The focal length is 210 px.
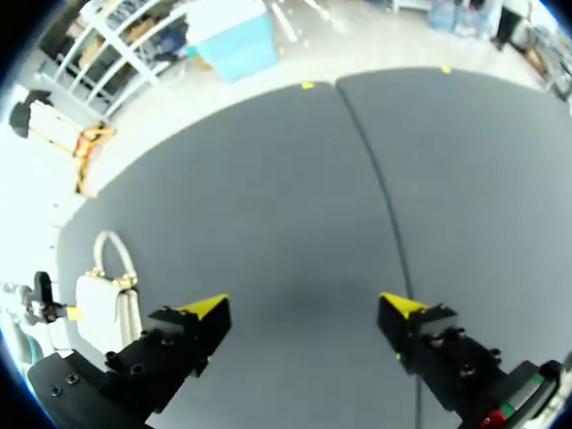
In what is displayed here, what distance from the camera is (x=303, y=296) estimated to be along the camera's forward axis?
7.97 inches

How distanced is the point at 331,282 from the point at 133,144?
234.0 cm

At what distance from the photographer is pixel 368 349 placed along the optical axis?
0.170 m

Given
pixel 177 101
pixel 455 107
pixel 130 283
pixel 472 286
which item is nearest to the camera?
pixel 472 286

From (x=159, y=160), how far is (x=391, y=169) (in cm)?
36.8

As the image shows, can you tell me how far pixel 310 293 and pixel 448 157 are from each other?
0.778 feet

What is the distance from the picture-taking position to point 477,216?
0.168 m

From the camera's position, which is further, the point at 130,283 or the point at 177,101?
the point at 177,101

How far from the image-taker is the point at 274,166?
0.247 meters

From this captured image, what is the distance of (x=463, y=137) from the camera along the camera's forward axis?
0.192m

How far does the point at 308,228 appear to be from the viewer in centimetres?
21.9

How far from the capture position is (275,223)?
0.229 metres

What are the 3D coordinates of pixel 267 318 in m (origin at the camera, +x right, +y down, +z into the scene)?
(-0.022, 0.113, 0.205)

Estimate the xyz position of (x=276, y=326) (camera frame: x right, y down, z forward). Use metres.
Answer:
(-0.012, 0.121, 0.201)

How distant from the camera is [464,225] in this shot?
0.172m

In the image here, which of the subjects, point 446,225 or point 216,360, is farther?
point 216,360

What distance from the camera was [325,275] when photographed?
7.96 inches

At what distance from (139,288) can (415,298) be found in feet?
1.283

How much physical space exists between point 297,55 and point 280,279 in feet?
6.249

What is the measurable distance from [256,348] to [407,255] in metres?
0.196

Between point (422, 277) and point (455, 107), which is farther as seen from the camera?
point (455, 107)

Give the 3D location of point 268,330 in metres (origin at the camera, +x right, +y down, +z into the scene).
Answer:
(-0.022, 0.127, 0.202)

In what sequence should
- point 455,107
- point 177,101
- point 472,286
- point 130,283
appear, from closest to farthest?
point 472,286, point 455,107, point 130,283, point 177,101
